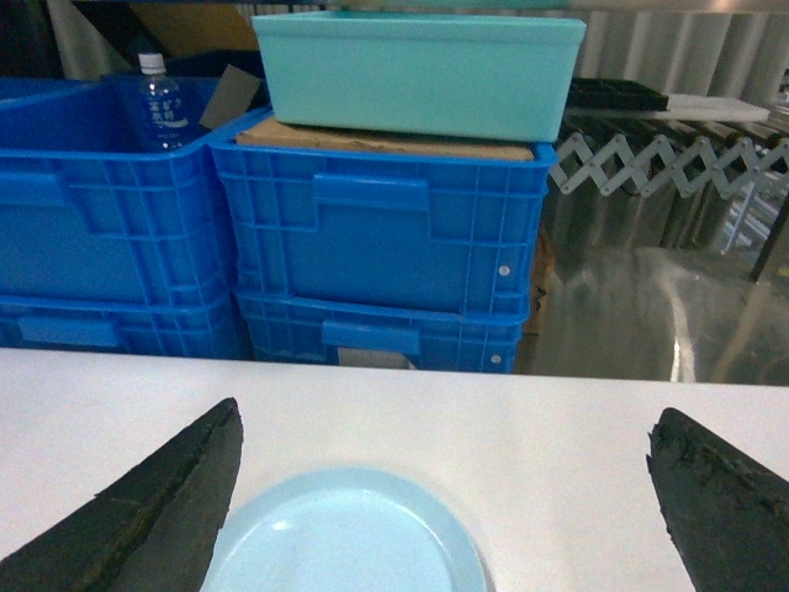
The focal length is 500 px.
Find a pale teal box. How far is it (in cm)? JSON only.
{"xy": [419, 73], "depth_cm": 46.5}
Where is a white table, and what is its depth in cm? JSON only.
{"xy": [543, 432], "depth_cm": 43.7}
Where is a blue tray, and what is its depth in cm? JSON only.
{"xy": [347, 537], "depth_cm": 34.5}
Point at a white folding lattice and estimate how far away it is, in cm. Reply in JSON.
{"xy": [666, 167], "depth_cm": 128.6}
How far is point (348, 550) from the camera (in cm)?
33.7
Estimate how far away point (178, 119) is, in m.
0.73
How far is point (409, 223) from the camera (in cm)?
46.2
